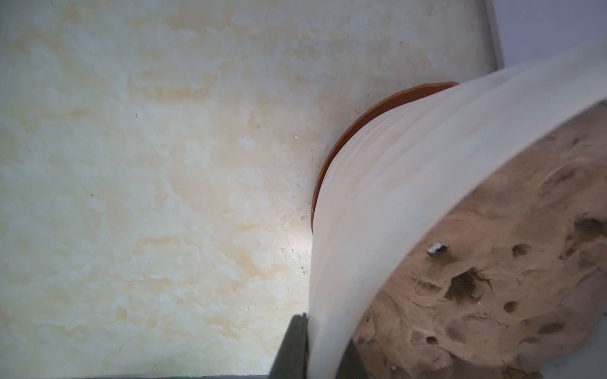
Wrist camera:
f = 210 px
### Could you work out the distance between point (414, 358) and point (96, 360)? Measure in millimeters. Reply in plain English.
From point (414, 358) to point (96, 360) it is 405 millimeters.

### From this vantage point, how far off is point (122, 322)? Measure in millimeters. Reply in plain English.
In this image, the depth of point (122, 322) is roughly 267 millimeters.

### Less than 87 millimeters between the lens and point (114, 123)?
No.

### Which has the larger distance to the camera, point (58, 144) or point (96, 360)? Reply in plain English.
Measured from the camera, the farther of point (58, 144) and point (96, 360) is point (96, 360).

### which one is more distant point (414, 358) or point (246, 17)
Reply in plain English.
Looking at point (414, 358) and point (246, 17), the one further back is point (246, 17).

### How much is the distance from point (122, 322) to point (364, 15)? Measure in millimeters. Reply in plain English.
A straight line from point (122, 322) to point (364, 15) would be 410 millimeters long.

